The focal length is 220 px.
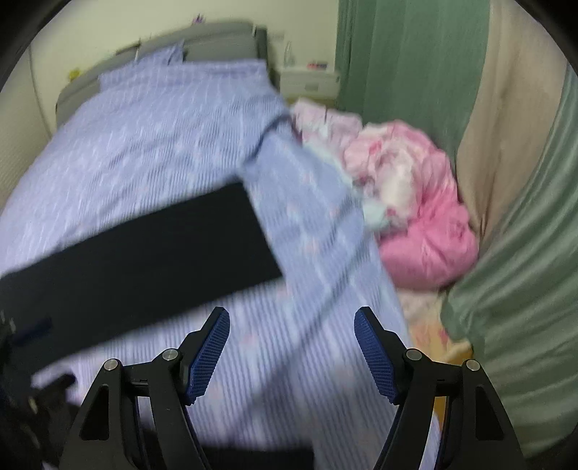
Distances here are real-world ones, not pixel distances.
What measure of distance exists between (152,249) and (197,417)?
21.3 cm

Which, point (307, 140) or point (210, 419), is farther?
point (307, 140)

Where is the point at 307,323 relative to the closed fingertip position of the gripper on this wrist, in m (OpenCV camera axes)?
(0.018, 0.042, 0.099)

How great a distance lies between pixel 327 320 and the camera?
9.26 inches

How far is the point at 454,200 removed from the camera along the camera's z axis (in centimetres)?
64.7

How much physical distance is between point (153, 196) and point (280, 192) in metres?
0.223

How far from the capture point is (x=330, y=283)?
0.253 meters

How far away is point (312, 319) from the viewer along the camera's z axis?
0.759 ft

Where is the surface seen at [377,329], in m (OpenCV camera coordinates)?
(0.039, 0.035, 0.089)

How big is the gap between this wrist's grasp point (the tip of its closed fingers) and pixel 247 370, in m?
0.119

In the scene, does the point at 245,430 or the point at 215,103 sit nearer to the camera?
the point at 245,430

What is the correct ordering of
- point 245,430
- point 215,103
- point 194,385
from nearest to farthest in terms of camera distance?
point 194,385, point 245,430, point 215,103

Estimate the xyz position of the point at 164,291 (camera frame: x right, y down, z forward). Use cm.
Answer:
(-14.7, 4.9, 23.0)

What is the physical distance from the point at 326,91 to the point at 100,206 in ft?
5.644

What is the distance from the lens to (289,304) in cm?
23.8

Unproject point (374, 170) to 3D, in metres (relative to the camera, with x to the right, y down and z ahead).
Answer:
(0.313, -0.292, 0.744)

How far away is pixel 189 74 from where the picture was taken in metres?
0.837

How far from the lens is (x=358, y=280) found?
26.3 centimetres

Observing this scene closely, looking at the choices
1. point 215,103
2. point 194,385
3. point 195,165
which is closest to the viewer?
point 194,385

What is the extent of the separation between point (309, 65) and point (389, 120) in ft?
3.468

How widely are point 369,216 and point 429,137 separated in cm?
59.9

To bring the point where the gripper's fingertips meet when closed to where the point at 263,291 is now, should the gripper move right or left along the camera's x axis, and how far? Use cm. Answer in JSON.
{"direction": "left", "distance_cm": 3.1}

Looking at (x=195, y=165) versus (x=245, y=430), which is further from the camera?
(x=195, y=165)

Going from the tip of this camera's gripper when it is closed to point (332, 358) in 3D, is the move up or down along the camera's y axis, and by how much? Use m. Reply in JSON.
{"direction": "down", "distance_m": 0.078}

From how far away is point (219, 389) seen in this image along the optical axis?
0.187 m

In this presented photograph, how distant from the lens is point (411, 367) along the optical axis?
64 mm

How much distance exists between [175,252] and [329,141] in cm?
74.8
